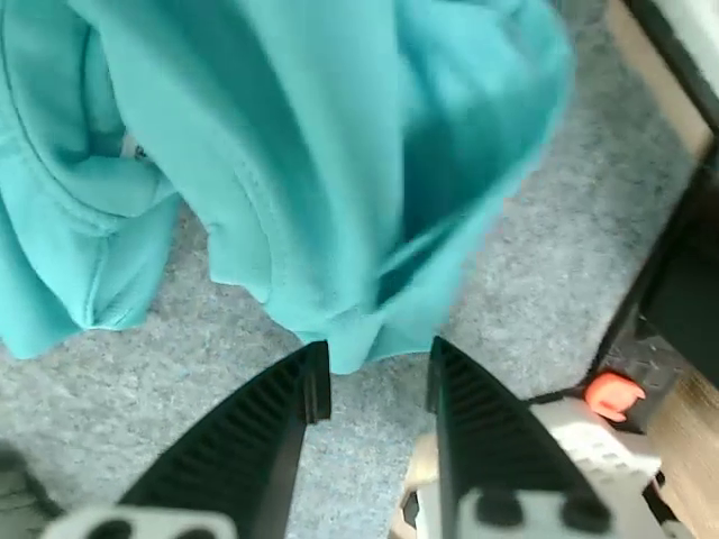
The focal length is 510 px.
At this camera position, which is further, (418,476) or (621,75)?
(418,476)

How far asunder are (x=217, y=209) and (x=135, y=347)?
0.092m

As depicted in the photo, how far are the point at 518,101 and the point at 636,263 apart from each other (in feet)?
0.290

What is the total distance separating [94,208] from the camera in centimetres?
14.9

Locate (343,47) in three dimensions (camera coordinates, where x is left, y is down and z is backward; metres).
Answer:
(0.004, -0.054, -0.124)

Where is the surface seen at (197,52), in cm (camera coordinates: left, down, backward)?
(3.7, -5.0, -11.6)

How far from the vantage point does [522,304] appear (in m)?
0.195

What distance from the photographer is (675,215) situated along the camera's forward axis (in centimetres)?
18.1

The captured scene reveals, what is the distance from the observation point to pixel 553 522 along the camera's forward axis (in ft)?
0.238

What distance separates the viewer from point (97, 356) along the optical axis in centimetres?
20.0

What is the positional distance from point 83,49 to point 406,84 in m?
0.092

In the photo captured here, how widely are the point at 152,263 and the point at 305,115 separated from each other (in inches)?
3.21

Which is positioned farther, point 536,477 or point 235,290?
point 235,290

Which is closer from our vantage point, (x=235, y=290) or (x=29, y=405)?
(x=235, y=290)

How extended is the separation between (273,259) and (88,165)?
0.062 metres

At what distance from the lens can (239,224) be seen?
0.137 meters

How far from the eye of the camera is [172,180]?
136 millimetres

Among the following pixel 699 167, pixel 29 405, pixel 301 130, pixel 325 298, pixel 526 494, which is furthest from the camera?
pixel 29 405

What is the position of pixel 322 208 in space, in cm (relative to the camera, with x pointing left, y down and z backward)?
(0.9, -1.7, -13.8)

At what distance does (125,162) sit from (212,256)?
0.135 feet

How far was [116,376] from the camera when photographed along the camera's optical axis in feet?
0.673

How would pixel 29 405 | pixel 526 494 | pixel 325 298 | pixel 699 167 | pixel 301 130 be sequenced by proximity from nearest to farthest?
pixel 526 494, pixel 301 130, pixel 325 298, pixel 699 167, pixel 29 405

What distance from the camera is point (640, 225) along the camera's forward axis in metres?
0.183
